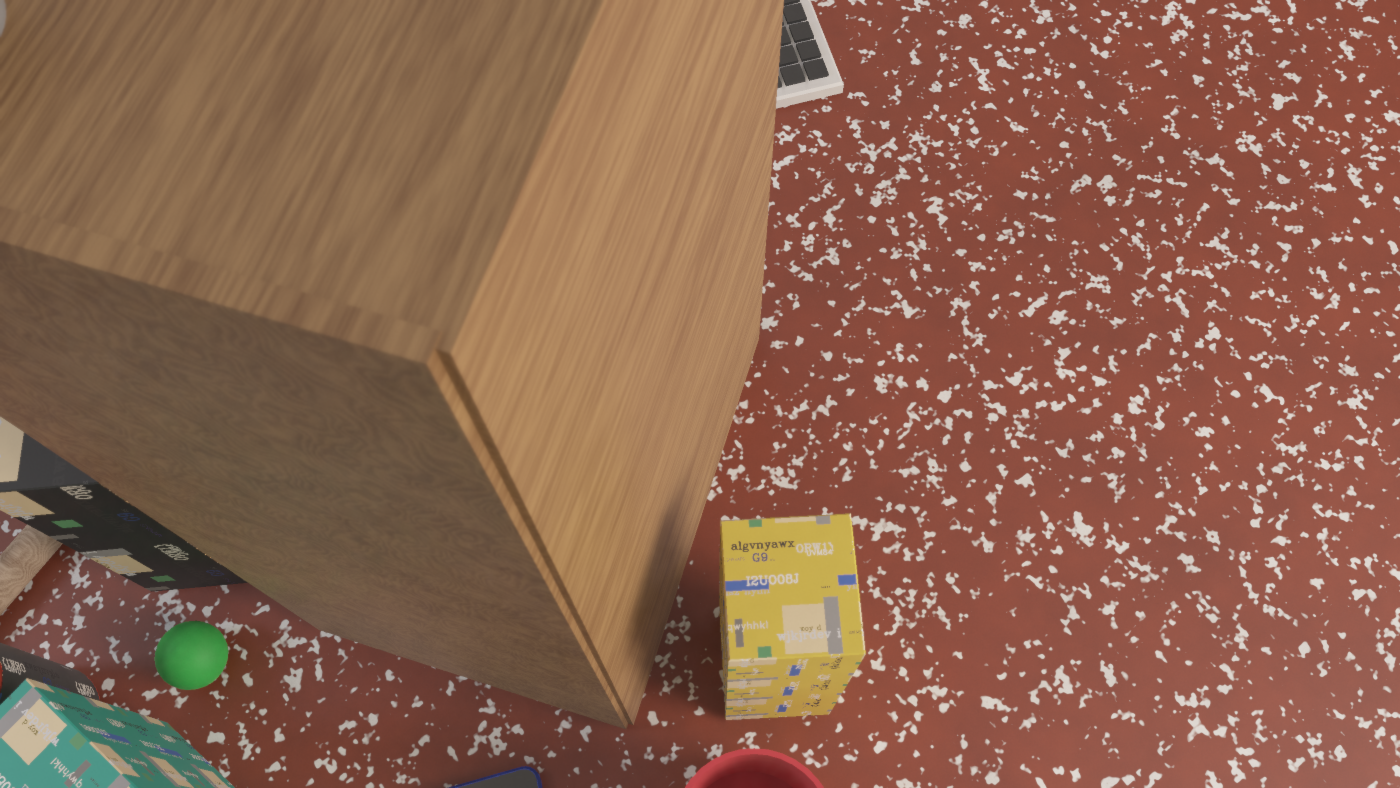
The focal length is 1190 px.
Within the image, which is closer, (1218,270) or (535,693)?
(535,693)

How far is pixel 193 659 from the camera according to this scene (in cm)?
73.3

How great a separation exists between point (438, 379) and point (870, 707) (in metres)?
0.571

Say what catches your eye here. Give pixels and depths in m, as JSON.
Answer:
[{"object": "box", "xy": [788, 614], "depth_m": 0.574}]

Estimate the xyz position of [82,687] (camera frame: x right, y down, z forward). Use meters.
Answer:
(-0.385, 0.183, 0.742)

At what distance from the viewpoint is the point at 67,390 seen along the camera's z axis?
14.13 inches

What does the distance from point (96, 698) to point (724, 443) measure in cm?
43.6

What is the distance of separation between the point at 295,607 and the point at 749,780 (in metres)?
0.294

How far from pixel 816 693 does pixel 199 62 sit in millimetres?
504

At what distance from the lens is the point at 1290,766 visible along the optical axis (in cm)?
73.7

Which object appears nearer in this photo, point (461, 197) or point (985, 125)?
point (461, 197)

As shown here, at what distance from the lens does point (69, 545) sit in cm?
68.6

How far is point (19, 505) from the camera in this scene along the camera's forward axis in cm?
61.9

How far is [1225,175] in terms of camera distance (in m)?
0.905

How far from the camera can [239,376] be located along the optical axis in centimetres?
28.7

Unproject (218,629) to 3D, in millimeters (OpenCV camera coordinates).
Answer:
(-316, 154, 780)

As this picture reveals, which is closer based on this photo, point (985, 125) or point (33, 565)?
point (33, 565)

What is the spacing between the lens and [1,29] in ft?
0.888
